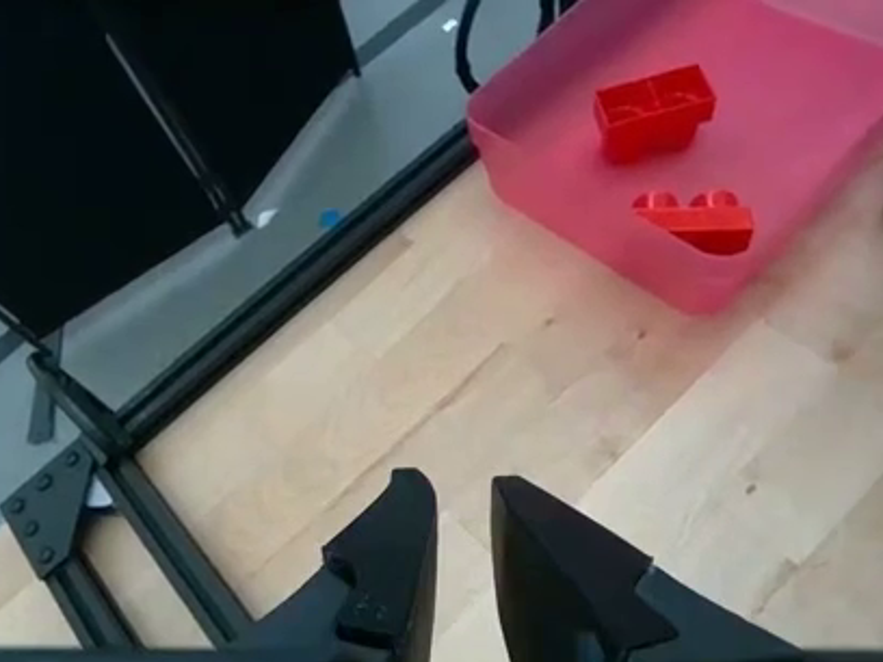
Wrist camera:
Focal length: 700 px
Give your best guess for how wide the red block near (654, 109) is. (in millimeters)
45 mm

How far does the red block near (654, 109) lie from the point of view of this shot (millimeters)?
420 mm

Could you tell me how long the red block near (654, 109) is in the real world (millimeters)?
67 mm

